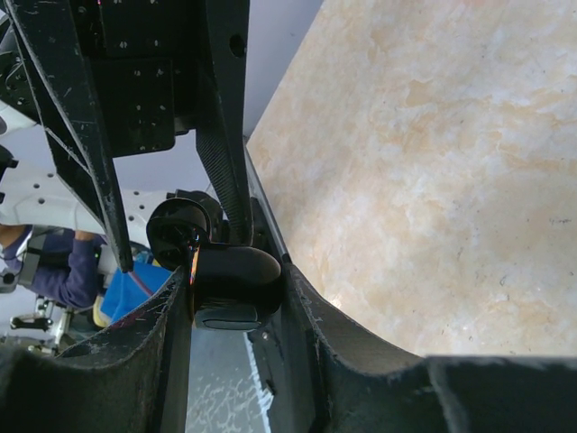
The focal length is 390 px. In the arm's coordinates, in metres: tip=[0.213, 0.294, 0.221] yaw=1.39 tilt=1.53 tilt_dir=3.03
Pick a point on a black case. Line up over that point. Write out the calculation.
Black case: pixel (233, 271)
Going straight down, the gripper lands at: (240, 272)
Gap right in the picture ≈ 0.022 m
Gap up in the picture ≈ -0.014 m
Picture right, in the arm's axes = (cos(yaw), sin(yaw)) = (cos(1.39), sin(1.39)) = (0.180, 0.984)
Picture up, in the arm's axes = (-sin(yaw), cos(yaw)) = (-0.984, 0.180)
Move = gap right × picture right + gap up × picture up = 0.022 × (0.180, 0.984) + (-0.014) × (-0.984, 0.180) = (0.018, 0.019) m
Goal = tip + move = (0.213, 0.294) + (0.018, 0.019) = (0.231, 0.313) m
Distance to move = √(0.018² + 0.019²) = 0.026 m
Lined up already (within 0.02 m)? 0.026 ≥ 0.02, so no
